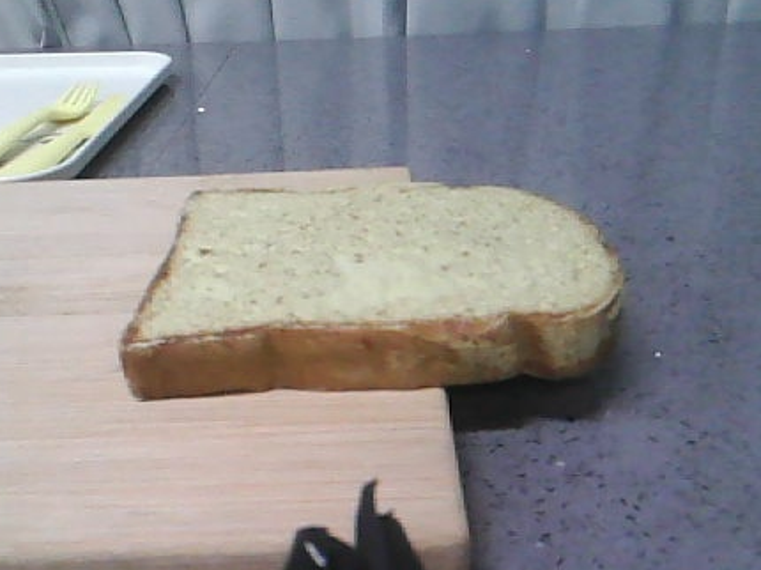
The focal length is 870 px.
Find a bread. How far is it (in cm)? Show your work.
Position in the image: (388, 284)
Edge pixels: (143, 295), (621, 278)
Size in pixels = √((621 - 143)² + (295 - 278)²) = 478 px
Actual size ≈ 14.0 cm
Depth = focal length × actual size / size in pixels = 870 × 14.0 / 478 = 25.5 cm
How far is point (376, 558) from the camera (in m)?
0.10
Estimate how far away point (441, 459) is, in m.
0.21
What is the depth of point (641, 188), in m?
0.41
